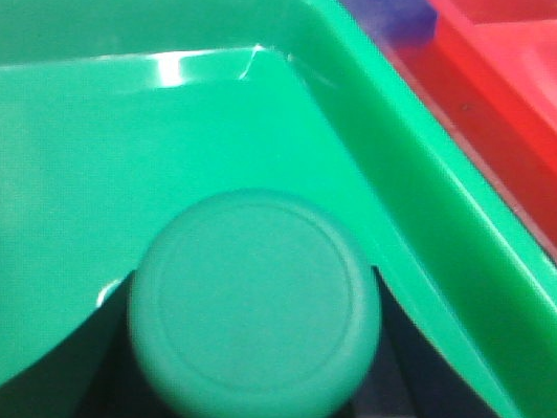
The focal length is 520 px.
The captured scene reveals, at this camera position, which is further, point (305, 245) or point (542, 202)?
point (542, 202)

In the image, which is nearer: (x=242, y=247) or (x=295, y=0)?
(x=242, y=247)

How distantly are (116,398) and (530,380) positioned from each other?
138 mm

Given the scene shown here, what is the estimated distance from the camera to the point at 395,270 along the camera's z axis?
19.2cm

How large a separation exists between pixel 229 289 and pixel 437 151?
0.446 ft

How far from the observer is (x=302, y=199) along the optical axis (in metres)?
0.086

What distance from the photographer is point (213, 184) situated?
0.646 feet

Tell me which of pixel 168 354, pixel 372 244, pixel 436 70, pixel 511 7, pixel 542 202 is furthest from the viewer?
pixel 511 7

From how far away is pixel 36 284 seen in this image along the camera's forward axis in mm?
159

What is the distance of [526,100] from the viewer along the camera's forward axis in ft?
0.750

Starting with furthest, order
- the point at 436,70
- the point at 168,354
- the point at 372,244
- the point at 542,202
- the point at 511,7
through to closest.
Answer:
the point at 511,7, the point at 436,70, the point at 542,202, the point at 372,244, the point at 168,354

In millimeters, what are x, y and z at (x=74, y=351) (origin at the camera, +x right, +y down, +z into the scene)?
(-30, 21, 77)

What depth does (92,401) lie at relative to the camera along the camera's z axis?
0.230 feet

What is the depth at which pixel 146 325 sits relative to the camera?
0.073m

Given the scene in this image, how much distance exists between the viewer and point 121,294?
0.294 feet

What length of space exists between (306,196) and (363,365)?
133 millimetres

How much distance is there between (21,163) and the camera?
18.1 cm

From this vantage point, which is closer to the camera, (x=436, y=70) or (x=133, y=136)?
(x=133, y=136)

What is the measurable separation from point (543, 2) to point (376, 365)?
33.9 centimetres

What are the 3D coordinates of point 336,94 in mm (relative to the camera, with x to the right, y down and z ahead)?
(25, -49, 223)

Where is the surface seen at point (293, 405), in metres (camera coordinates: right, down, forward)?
(0.002, 0.025, 0.068)

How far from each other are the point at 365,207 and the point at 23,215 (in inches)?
4.89

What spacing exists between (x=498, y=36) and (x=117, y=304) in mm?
308
